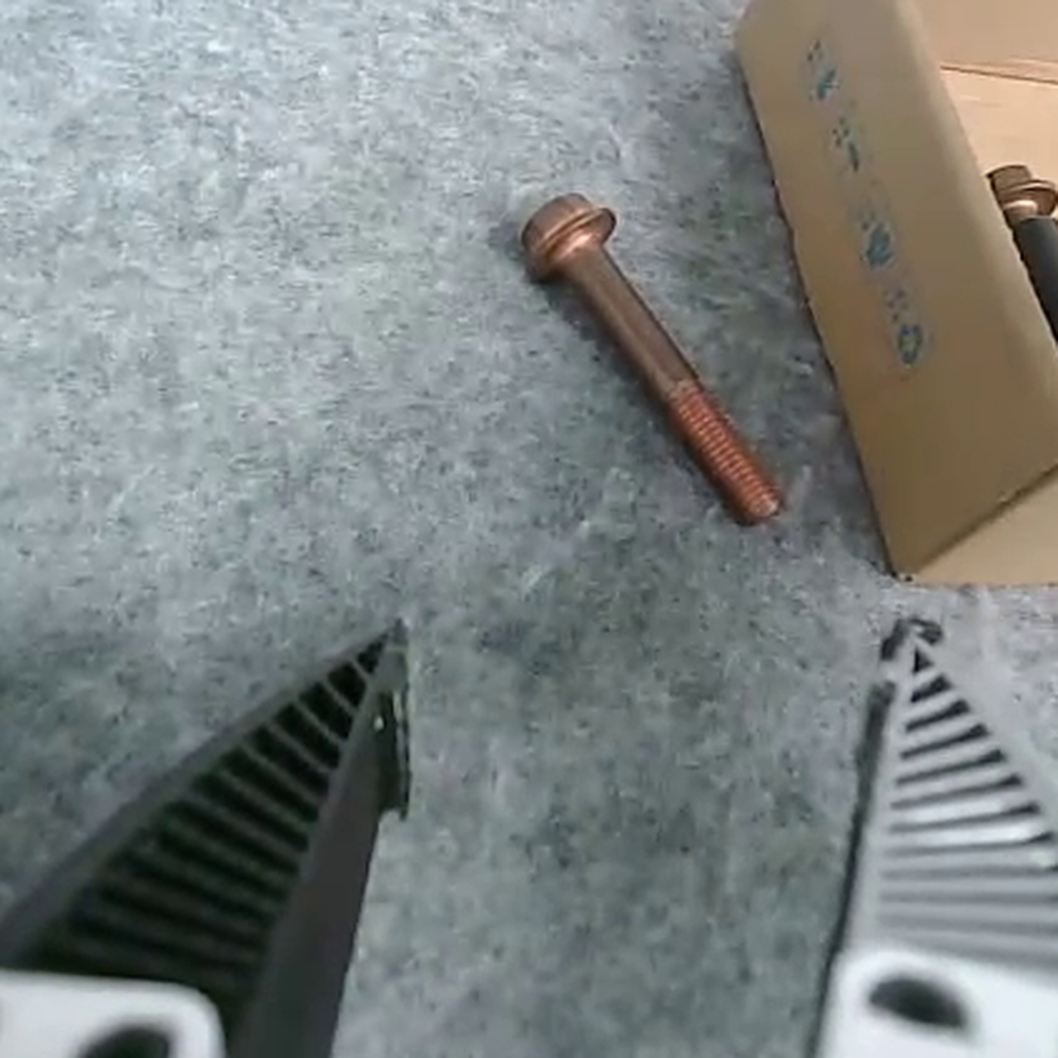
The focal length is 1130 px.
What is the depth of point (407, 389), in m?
0.221
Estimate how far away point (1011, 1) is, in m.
0.294
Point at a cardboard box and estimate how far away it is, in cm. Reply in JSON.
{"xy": [878, 256], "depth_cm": 23.4}
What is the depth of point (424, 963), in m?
0.166
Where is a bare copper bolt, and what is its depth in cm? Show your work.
Location: (653, 359)
Endpoints: (547, 203), (732, 510)
Span in pixels = √((732 − 547)² + (510 − 203)²) = 358 px
Actual span ≈ 7.5 cm
Distance = focal length × actual span ÷ span in pixels = 1130 × 7.5 ÷ 358 = 23.7 cm
